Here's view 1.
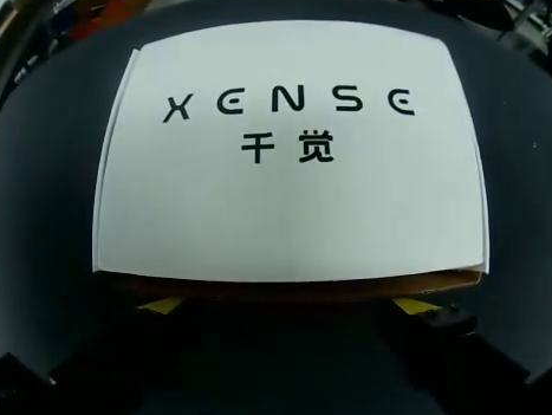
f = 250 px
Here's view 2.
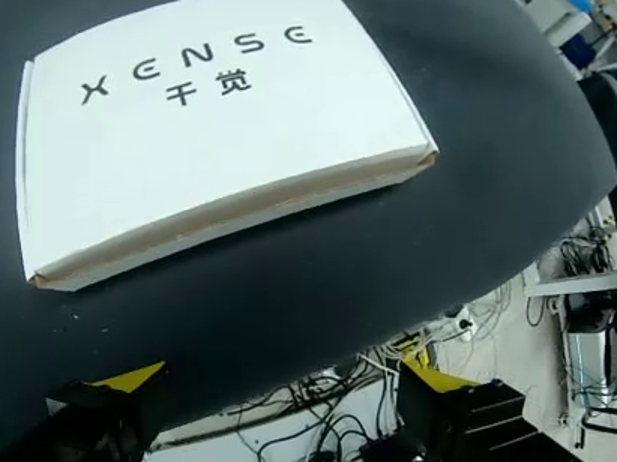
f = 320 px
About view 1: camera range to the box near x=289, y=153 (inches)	4.2
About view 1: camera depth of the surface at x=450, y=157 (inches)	4.0
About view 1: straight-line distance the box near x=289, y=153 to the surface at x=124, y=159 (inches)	3.3
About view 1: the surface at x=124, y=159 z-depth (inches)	4.3
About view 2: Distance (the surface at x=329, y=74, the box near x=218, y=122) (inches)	2.4
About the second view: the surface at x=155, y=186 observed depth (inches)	4.3
